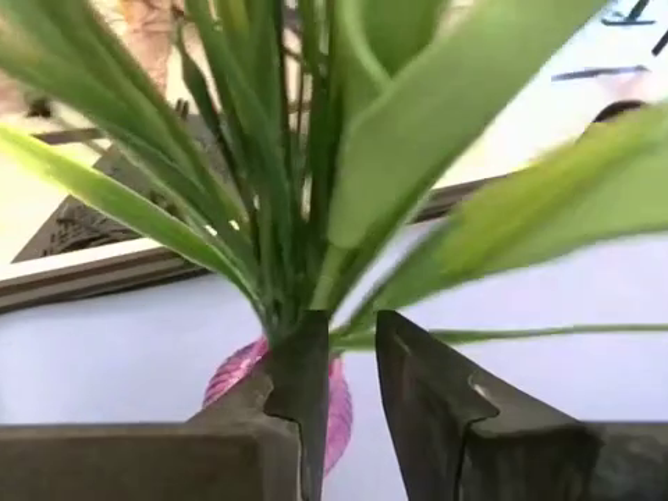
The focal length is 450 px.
Tell me how far it is between the spot at pixel (394,203) and the spot at pixel (393,191). Give it in millimetres. Roughly is fine.
3
Distance of the spot at pixel (568,400) from the lens? Give it in millimetres. Roughly is fine.
322
Estimate how far from the lens the spot at pixel (473,109) is. Give it in millimetres. Roughly is fine.
95
closer to camera: the spot at pixel (462,99) or the spot at pixel (476,358)?
spot at pixel (462,99)
Give me the range from the camera to the spot at pixel (394,203). Give it in millimetres. Roughly is fine.
108
is the spot at pixel (393,191) more distant from the lens than the spot at pixel (152,373)
Answer yes or no.
No.
